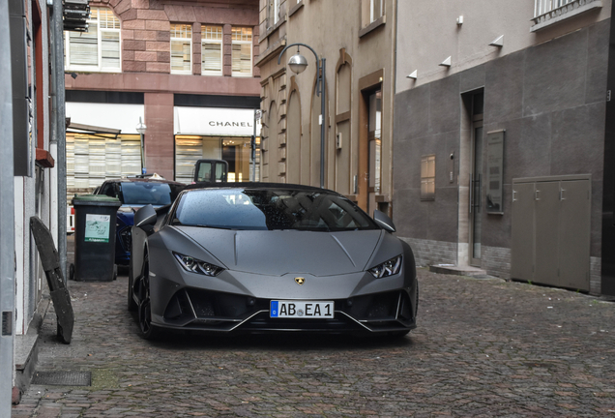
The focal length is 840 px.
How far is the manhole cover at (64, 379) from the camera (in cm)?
511.9
